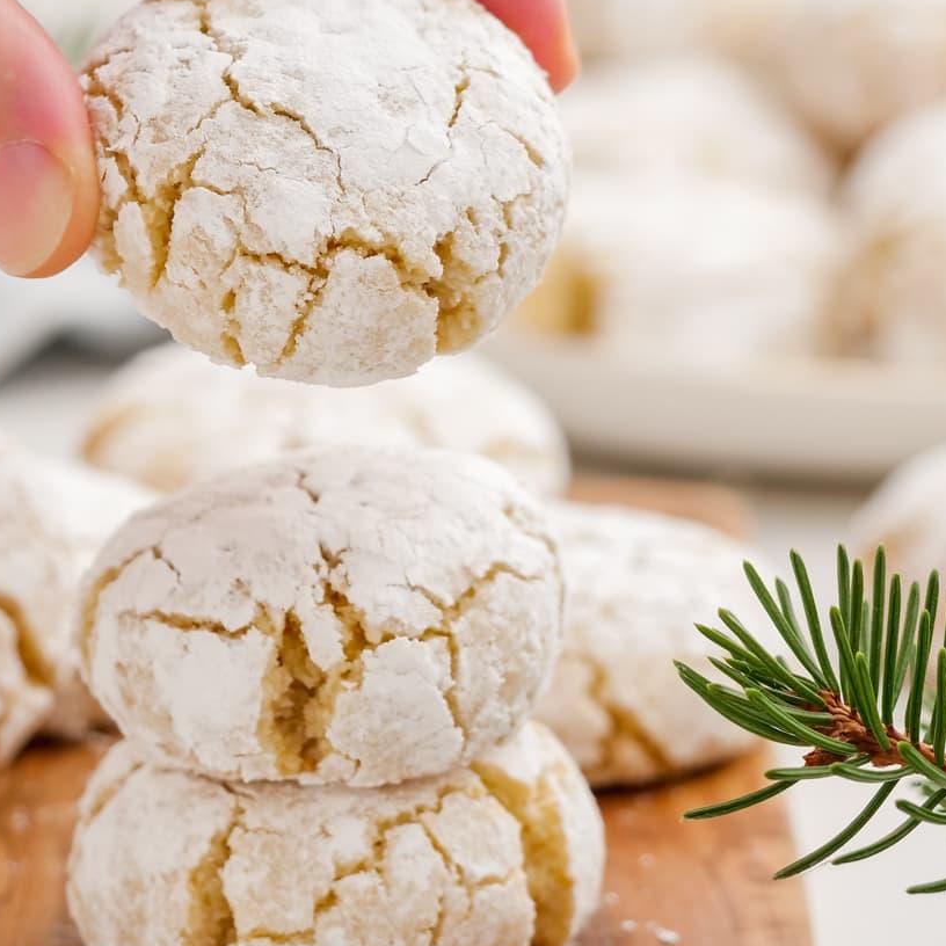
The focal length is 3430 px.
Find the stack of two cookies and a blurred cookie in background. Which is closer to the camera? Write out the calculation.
Stack of two cookies: at (332, 742), depth: about 32.3 cm
Blurred cookie in background: at (303, 417), depth: about 43.2 cm
Comparison: 32.3 < 43.2
Closer: stack of two cookies
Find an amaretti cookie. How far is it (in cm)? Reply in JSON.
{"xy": [332, 887], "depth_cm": 32.4}
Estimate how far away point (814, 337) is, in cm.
51.2
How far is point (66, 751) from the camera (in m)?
0.396
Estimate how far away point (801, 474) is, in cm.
50.4
